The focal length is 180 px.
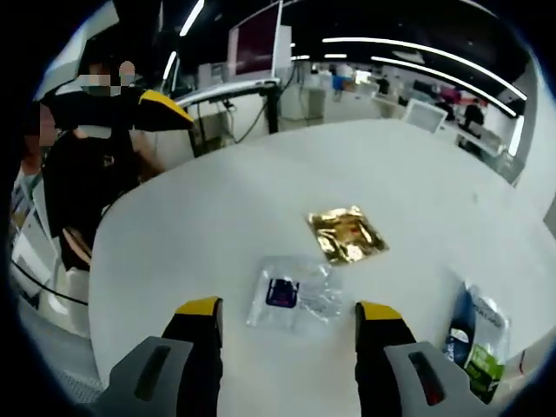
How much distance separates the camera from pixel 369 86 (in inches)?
84.00

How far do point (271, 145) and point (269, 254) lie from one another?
262 mm

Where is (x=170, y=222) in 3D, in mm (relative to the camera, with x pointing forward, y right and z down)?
(184, -141, 7)

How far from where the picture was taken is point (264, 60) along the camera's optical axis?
0.332 meters

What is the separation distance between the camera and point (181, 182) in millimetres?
255

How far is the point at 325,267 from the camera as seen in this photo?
0.144 m

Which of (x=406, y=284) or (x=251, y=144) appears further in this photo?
(x=251, y=144)

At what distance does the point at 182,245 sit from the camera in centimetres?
16.0

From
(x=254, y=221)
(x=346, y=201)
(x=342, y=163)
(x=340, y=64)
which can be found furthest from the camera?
(x=340, y=64)

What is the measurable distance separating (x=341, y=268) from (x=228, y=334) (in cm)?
10.1

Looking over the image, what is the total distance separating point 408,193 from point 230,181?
0.257 metres

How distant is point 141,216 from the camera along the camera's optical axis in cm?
19.3

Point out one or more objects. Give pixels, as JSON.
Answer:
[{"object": "blue-and-white pouch", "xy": [476, 321]}]

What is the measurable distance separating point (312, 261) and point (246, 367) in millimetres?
99

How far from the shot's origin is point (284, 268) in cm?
14.5

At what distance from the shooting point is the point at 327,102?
219.8cm

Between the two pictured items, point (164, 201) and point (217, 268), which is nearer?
point (217, 268)

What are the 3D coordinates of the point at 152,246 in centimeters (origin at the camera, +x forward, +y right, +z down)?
(15.7, -14.9, 3.2)
